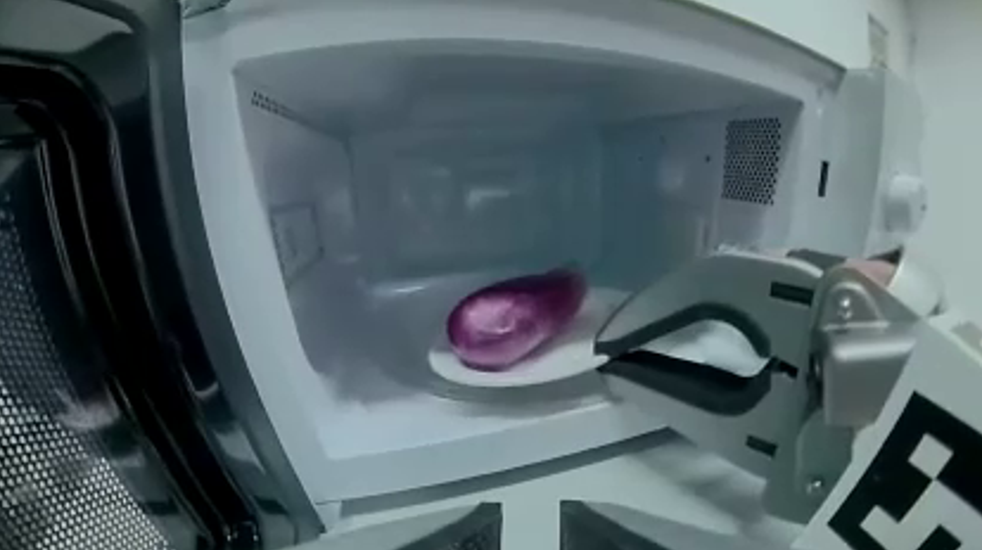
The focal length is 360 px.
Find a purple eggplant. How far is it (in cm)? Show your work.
Location: (508, 318)
Opposite edges: (503, 283), (536, 349)
Apparent size = √((536 − 503)² + (349 − 283)²) = 74 px
Actual size ≈ 4.1 cm
Distance from the camera = focal length × actual size ÷ apparent size = 360 × 4.1 ÷ 74 = 19.9 cm
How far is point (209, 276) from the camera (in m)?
0.10
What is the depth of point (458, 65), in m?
0.14
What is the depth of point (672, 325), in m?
0.15
